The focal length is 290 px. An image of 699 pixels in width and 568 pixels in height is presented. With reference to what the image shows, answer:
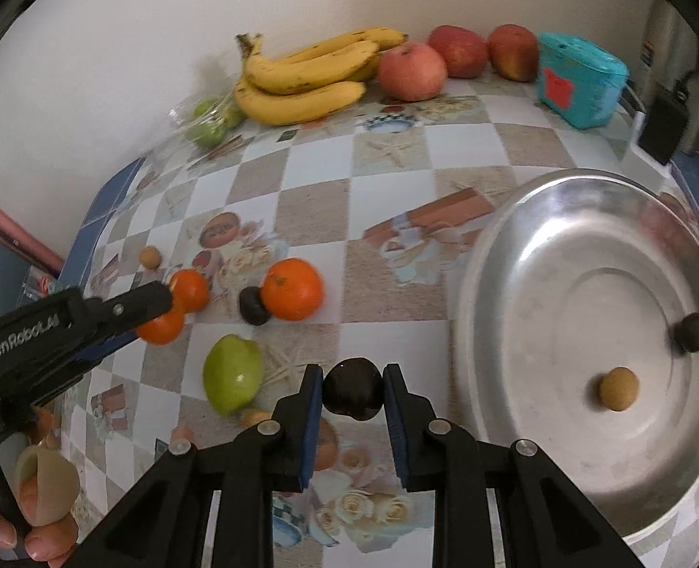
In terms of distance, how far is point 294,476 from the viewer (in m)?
0.063

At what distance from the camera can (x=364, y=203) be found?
0.713 ft

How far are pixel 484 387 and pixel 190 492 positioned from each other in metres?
0.127

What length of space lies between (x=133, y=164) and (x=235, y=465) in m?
0.699

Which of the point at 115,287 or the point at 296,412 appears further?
the point at 115,287

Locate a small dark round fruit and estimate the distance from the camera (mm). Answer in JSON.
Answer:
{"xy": [353, 391], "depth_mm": 111}

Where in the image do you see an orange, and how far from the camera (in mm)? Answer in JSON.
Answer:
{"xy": [293, 289], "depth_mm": 168}

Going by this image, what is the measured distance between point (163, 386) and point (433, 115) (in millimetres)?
353

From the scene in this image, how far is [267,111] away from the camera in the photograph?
289 mm

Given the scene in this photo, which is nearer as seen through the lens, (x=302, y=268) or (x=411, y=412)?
(x=411, y=412)

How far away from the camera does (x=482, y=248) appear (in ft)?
0.463

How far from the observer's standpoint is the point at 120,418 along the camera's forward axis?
20.4 centimetres

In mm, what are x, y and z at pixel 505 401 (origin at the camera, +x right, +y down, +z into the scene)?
(84, 62, 131)

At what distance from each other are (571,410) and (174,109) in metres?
0.637

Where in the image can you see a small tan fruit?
[618, 388]

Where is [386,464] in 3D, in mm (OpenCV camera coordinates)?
(21, 99, 138)

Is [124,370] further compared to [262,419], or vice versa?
[124,370]

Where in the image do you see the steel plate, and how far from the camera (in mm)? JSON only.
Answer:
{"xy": [564, 219], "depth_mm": 155}

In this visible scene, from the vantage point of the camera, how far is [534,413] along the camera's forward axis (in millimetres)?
125

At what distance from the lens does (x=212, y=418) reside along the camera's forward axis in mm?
179

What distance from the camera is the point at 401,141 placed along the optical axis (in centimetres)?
23.6
